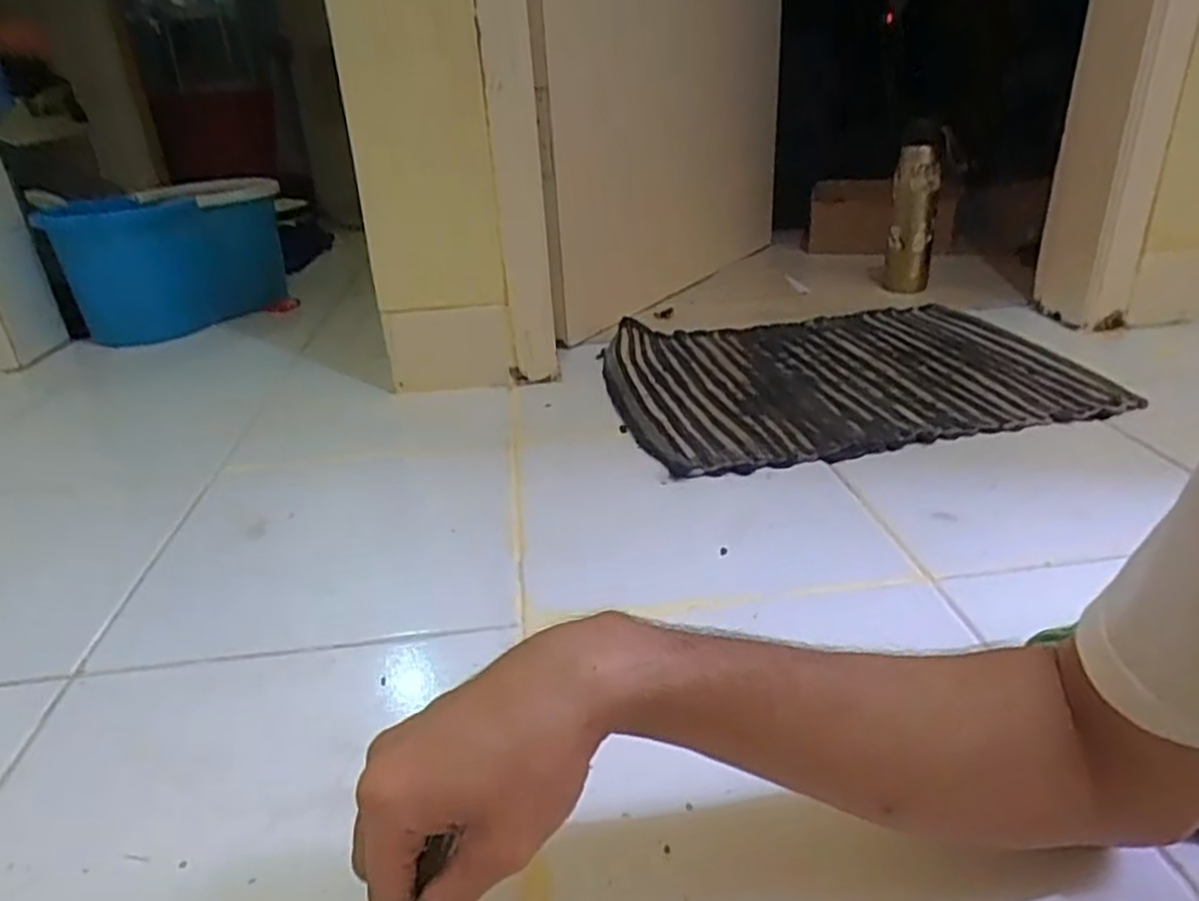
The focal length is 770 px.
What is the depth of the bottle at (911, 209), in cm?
118.8
